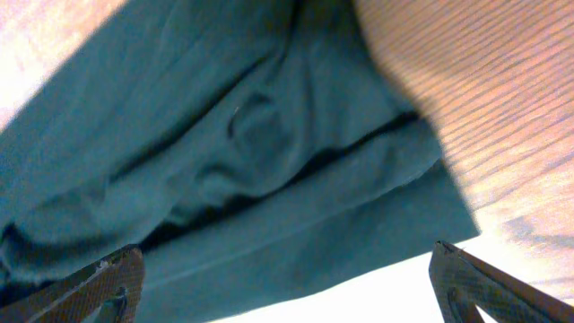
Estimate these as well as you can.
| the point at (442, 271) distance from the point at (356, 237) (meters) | 0.13 |
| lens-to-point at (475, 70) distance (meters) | 0.18 |
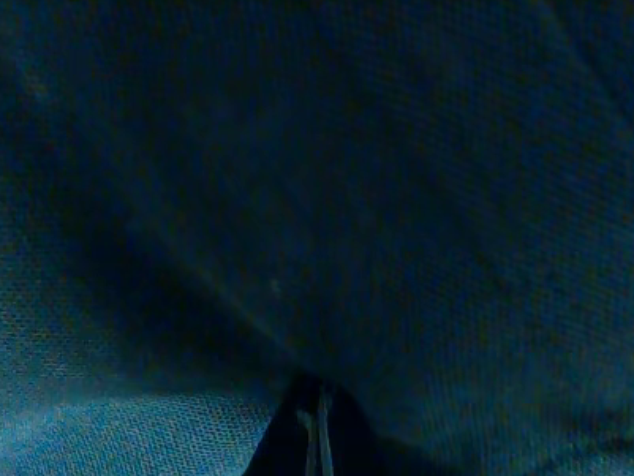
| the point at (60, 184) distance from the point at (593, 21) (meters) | 0.09 |
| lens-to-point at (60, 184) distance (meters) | 0.09 |
